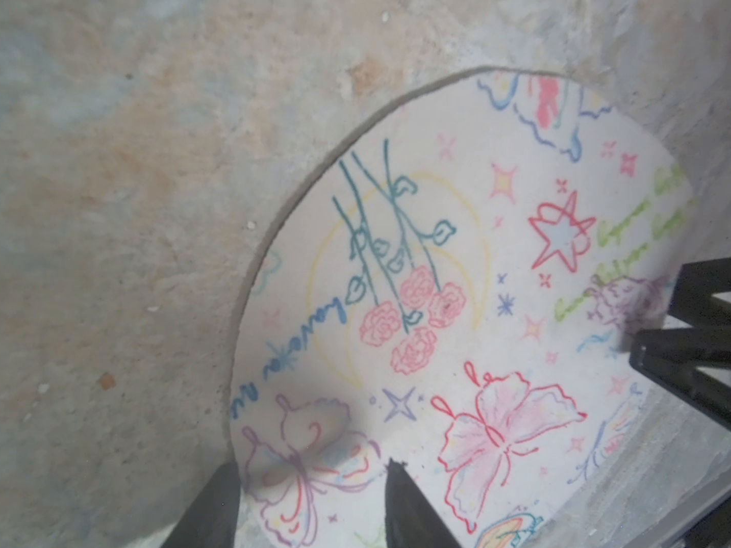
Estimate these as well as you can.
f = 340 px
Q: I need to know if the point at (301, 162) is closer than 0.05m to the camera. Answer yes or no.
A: No
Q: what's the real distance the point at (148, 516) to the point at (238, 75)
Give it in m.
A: ~0.102m
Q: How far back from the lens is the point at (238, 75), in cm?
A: About 6.5cm.
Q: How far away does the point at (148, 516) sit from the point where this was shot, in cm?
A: Maybe 8.1cm.
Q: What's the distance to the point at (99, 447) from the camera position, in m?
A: Estimated at 0.071m.
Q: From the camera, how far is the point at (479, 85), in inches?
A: About 3.6in.
